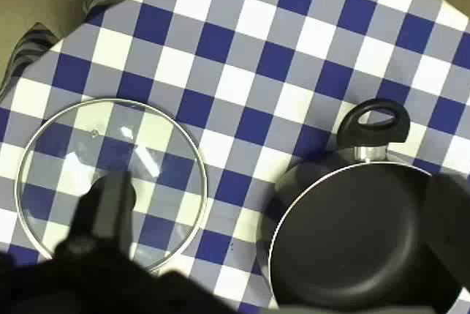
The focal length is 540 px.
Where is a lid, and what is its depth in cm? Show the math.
Pixel: (104, 136)
Edge pixels: (19, 171), (206, 191)
Span in pixels = √((206 − 19)² + (191 − 171)²) = 188 px
Physical span ≈ 24.4 cm
Distance from the camera = focal length × physical span ÷ span in pixels = 540 × 24.4 ÷ 188 = 70.1 cm
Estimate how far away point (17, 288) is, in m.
0.10
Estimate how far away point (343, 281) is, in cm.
73.6
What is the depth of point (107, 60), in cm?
66.6
